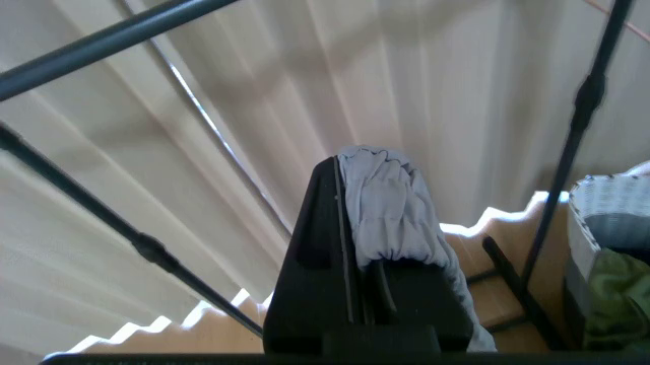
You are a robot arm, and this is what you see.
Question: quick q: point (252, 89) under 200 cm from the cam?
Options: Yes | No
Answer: Yes

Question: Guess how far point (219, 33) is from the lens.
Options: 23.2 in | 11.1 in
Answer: 23.2 in

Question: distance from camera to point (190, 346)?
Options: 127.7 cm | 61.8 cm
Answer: 127.7 cm

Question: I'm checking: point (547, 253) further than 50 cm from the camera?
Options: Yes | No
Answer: Yes

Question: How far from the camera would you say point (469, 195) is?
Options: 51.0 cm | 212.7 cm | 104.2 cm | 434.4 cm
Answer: 104.2 cm

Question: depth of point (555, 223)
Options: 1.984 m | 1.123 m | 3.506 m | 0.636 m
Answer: 1.123 m

